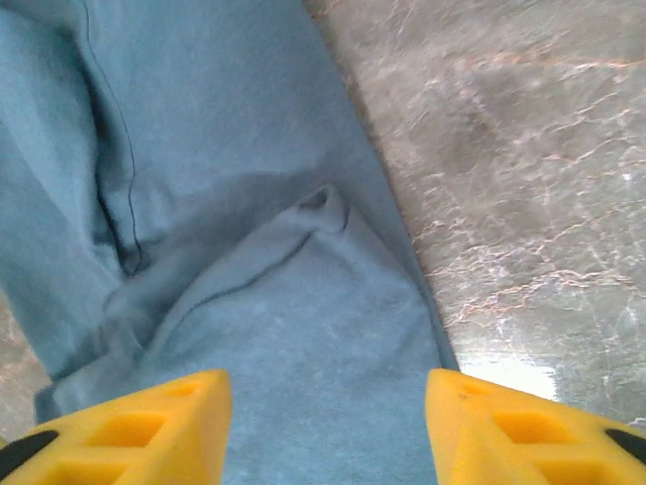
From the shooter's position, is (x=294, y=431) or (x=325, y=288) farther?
(x=294, y=431)

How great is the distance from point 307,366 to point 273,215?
0.217ft

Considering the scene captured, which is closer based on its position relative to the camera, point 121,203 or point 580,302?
point 580,302

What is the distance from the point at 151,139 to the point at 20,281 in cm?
12.3

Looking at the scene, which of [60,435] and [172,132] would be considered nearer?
[60,435]

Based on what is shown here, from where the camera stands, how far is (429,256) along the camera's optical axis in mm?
143

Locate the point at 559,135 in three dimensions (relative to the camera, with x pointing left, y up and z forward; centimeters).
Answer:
(-7.1, 3.2, 11.9)

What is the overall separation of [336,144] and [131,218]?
0.10 metres

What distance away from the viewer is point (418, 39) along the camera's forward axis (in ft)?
0.41

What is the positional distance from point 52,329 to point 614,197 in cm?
26.5

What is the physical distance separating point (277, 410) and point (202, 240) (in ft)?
0.28

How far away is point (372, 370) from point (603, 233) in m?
0.10

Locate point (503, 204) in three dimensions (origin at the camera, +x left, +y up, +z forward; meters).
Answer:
(-0.058, 0.011, 0.130)

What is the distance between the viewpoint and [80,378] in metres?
0.21

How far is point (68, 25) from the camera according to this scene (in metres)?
0.16

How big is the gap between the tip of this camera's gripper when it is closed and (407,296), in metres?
0.06

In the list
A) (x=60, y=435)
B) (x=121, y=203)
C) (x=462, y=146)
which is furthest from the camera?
(x=121, y=203)

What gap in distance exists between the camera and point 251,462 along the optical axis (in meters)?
0.20

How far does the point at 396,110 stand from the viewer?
0.433 ft

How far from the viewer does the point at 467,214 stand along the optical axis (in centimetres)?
13.5

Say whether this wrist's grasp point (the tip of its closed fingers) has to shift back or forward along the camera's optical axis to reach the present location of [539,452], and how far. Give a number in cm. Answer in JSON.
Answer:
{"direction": "back", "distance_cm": 3.6}

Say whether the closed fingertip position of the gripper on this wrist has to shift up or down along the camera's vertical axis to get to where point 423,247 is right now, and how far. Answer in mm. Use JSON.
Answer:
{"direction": "up", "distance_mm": 32}

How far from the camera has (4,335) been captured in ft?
0.78

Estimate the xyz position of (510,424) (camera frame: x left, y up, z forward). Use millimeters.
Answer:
(-33, -33, 70)

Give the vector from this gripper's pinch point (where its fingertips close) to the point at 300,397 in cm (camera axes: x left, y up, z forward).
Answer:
(1.2, -3.5, 8.2)

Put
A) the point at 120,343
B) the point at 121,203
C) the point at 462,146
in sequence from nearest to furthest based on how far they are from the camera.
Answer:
the point at 462,146, the point at 121,203, the point at 120,343

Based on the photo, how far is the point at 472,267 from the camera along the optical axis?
0.14 meters
